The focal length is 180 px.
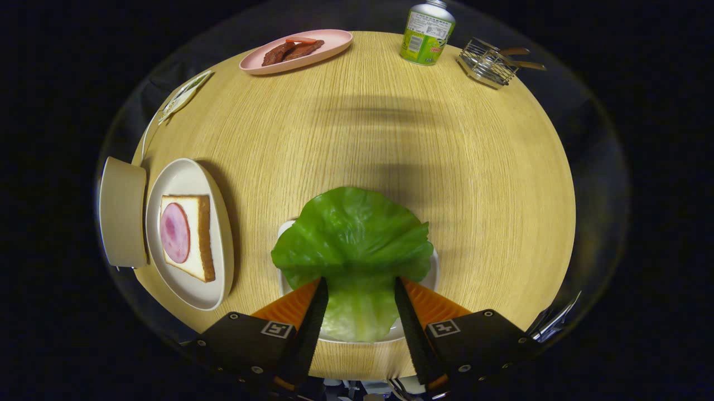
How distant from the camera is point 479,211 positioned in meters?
0.16

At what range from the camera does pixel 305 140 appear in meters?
0.17

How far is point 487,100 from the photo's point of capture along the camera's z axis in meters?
0.18

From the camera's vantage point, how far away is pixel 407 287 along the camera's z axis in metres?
0.12

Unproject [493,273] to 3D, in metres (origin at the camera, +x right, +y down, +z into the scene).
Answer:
(0.142, 0.081, 0.148)

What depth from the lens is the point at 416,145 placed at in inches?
6.56

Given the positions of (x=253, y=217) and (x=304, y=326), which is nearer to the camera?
(x=304, y=326)

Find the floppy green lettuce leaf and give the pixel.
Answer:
(352, 245)

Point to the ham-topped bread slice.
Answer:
(187, 234)

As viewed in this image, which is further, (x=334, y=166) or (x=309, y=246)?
(x=334, y=166)

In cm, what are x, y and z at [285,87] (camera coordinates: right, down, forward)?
(-10.4, -18.8, 18.0)

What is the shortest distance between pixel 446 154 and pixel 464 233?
9.2 cm

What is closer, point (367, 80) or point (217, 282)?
point (217, 282)

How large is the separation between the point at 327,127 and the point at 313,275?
6.32 inches

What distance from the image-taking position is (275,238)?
0.15 meters

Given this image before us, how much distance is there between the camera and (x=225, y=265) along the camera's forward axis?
12.8 centimetres

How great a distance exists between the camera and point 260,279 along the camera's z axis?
0.15 meters

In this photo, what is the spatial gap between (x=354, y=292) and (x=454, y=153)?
17.7cm

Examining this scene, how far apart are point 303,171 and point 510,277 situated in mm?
265
